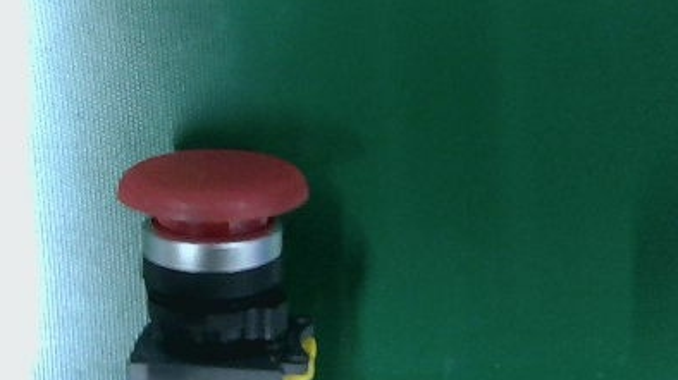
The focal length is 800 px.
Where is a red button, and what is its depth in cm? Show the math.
Location: (209, 193)
Endpoints: (119, 194), (307, 194)
Apparent span = 307 - 119 = 188 px
Real span ~ 3.9 cm
Depth = focal length * real span / apparent span = 800 * 3.9 / 188 = 16.6 cm
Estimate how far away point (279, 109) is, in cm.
18.0
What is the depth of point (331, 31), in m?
0.177
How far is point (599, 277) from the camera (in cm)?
17.9
